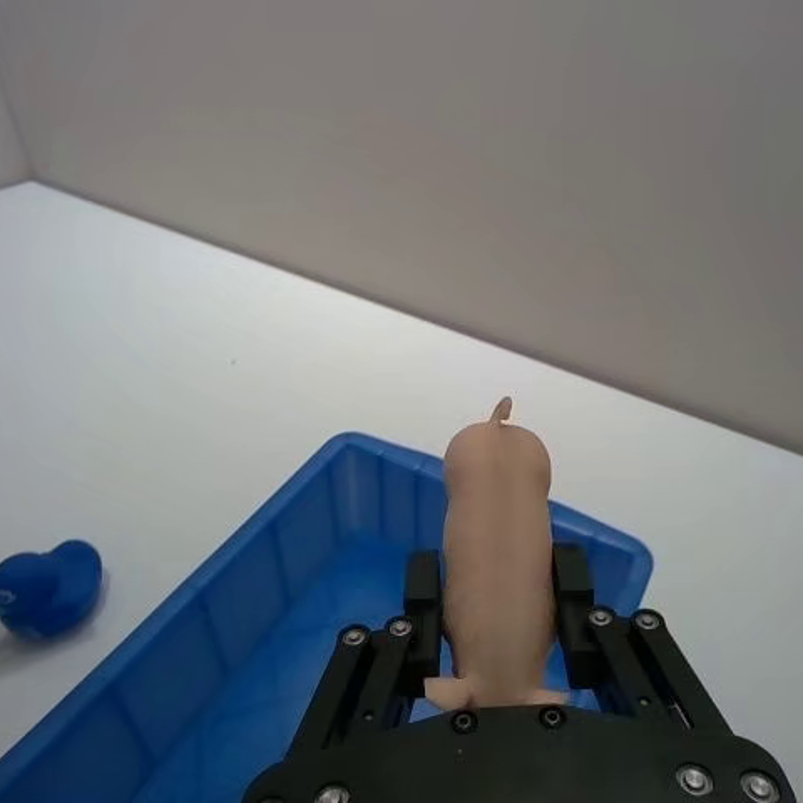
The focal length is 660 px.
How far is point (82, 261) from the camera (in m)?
0.628
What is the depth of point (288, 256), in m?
0.632
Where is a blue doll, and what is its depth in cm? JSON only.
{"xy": [47, 589], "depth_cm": 31.6}
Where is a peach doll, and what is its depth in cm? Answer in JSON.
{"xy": [494, 501], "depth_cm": 16.6}
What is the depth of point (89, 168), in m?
0.716
